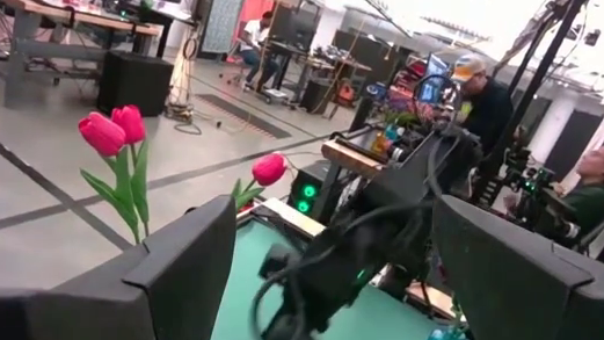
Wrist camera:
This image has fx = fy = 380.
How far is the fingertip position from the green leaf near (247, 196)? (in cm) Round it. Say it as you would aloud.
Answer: Thirty-nine centimetres.
